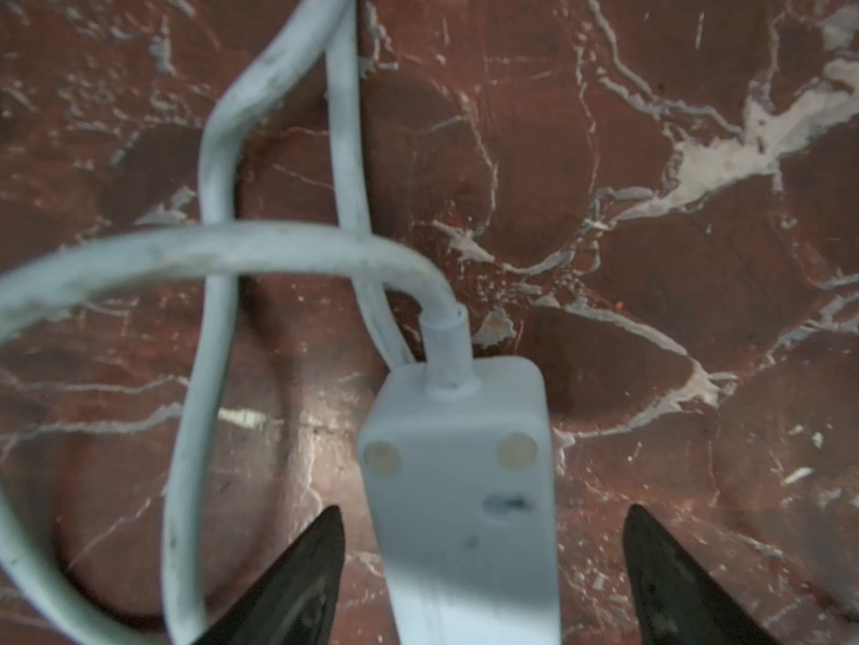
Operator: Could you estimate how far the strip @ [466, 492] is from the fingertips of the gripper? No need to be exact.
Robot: ~0.02 m
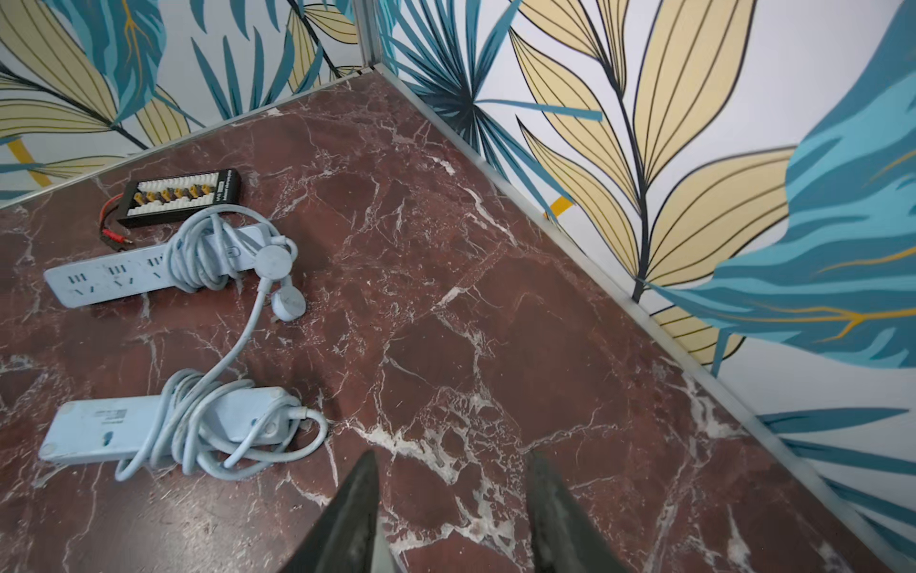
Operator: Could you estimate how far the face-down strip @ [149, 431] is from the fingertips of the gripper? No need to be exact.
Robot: ~0.31 m
